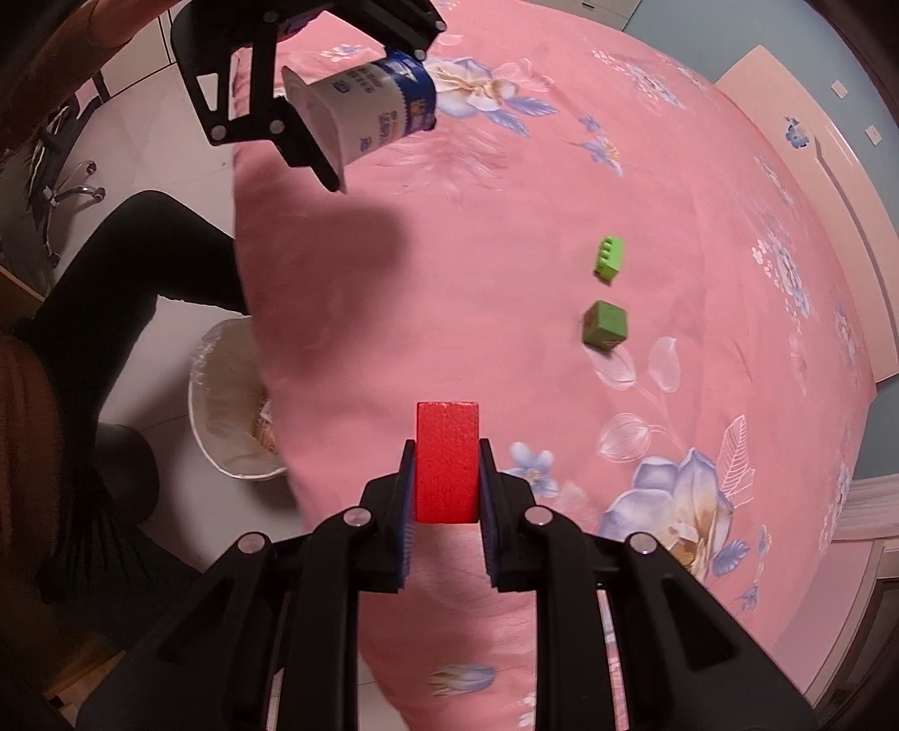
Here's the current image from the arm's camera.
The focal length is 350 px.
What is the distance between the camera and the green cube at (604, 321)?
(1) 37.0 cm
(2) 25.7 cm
(2) 25.7 cm
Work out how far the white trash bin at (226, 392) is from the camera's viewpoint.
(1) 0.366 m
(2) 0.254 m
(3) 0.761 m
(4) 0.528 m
(4) 0.528 m
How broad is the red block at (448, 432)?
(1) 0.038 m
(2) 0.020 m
(2) 0.020 m
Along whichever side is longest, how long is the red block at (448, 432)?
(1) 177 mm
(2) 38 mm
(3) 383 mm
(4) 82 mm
(2) 38 mm
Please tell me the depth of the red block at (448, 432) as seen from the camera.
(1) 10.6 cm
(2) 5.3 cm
(1) 10.6 cm
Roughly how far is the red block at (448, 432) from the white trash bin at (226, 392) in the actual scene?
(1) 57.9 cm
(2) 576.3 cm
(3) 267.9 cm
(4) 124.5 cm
(1) 57.9 cm
